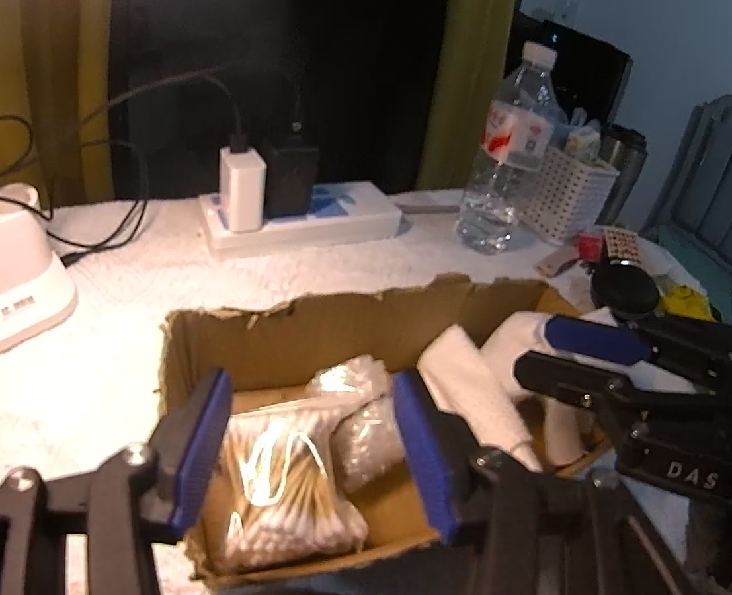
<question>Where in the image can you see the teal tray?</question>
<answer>no teal tray in view</answer>
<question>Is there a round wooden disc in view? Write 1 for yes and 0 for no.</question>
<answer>0</answer>
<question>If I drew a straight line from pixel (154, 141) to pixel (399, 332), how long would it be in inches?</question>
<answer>24.1in</answer>
